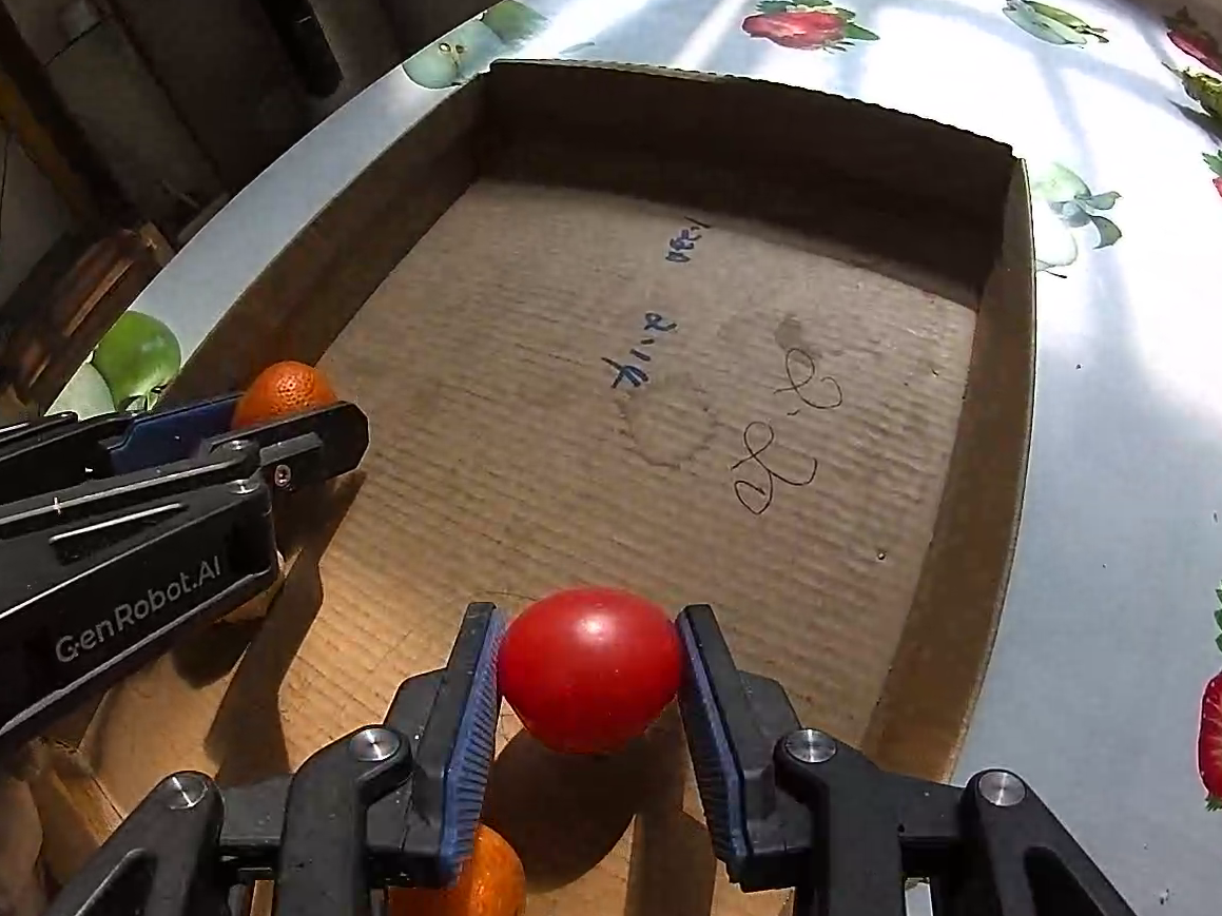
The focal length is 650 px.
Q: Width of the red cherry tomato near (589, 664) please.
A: 3.1 centimeters wide.
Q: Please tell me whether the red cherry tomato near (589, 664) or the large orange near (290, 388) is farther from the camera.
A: The large orange.
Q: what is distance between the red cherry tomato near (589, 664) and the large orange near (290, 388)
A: I get 10.7 centimeters.
